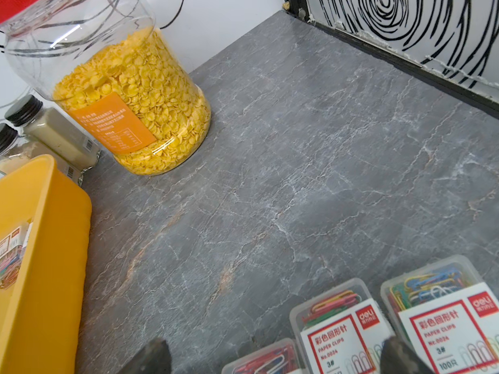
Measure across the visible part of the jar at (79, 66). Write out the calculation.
Actual span: about 12.7 cm
Opposite edges: (40, 94), (153, 16)
Apparent span = sqrt((153 - 40)^2 + (94 - 16)^2) = 137 px
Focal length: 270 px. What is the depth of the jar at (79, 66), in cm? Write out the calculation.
Distance = focal length * actual span / apparent span = 270 * 12.7 / 137 = 25.0 cm
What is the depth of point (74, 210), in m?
0.304
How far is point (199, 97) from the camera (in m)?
0.335
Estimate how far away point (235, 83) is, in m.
0.392
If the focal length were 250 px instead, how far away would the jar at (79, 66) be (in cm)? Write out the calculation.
Distance = focal length * actual span / apparent span = 250 * 12.7 / 137 = 23.2 cm
